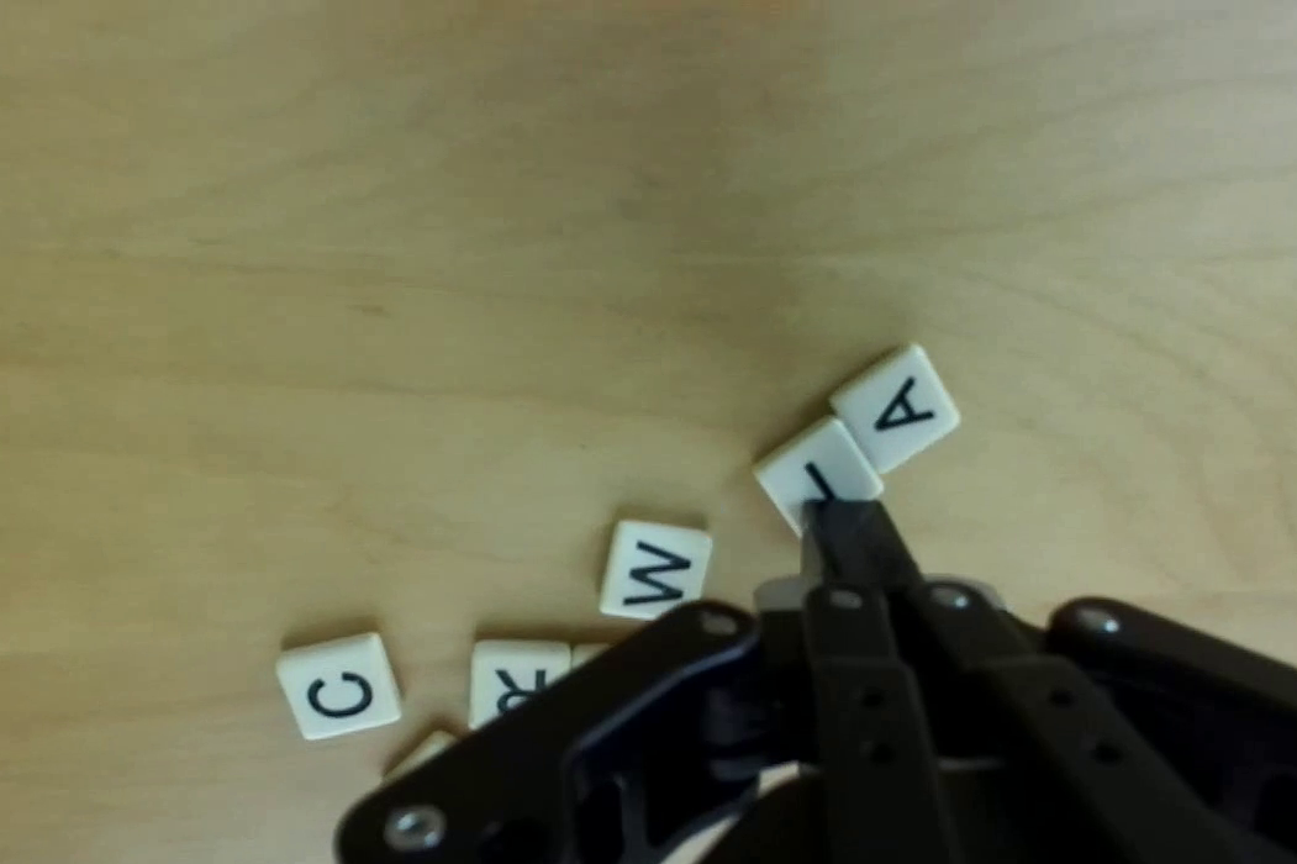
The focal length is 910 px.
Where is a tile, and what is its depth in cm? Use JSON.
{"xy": [338, 680], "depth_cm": 16.7}
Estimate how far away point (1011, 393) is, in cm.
17.1
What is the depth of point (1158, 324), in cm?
17.0
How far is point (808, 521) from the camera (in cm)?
16.2
